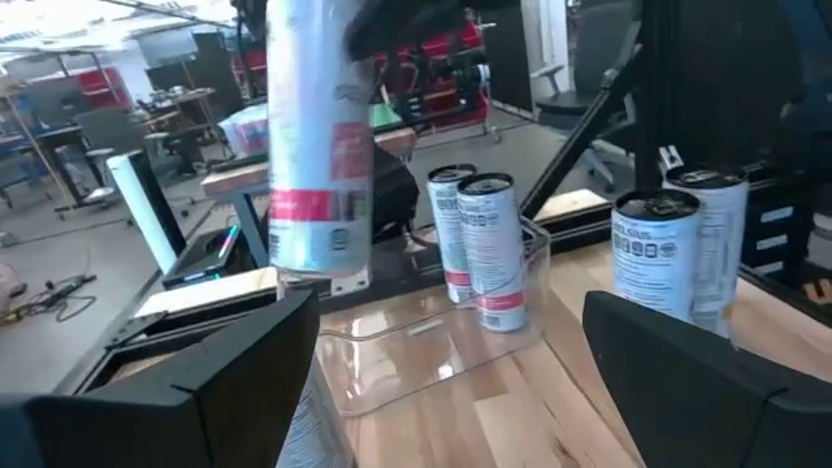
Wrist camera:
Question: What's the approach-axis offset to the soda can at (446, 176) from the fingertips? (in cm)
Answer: 32.8 cm

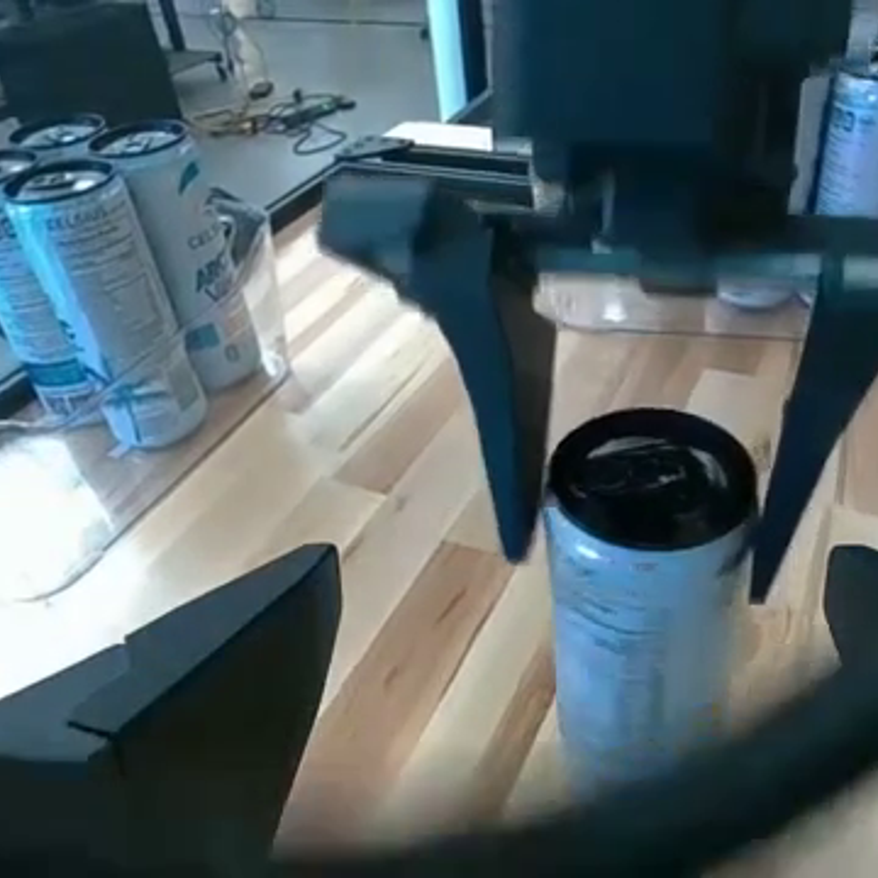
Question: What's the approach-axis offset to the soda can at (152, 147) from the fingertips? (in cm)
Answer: 36.6 cm

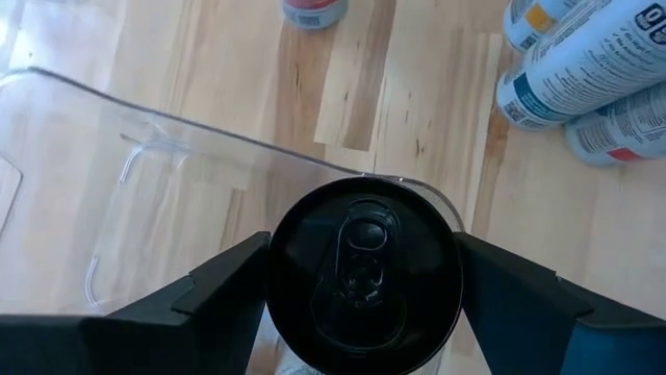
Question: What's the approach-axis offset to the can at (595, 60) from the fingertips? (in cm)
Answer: 7.9 cm

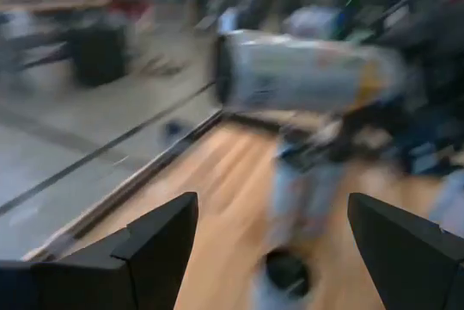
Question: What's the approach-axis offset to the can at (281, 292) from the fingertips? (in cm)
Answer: 9.3 cm

